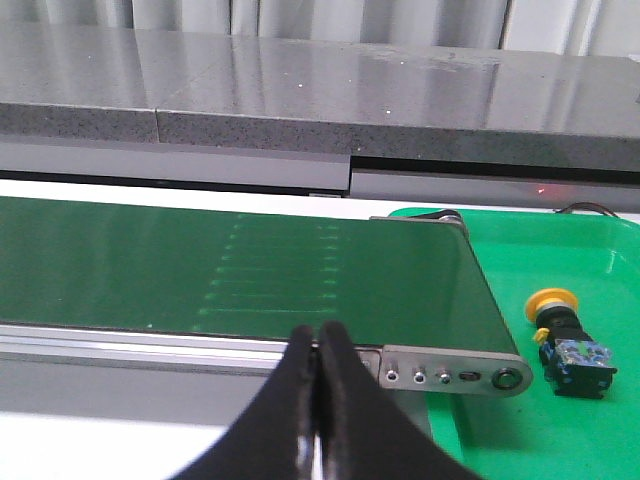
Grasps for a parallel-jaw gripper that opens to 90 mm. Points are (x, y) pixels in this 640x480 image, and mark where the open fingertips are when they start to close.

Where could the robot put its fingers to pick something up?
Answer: [[501, 325], [619, 367]]

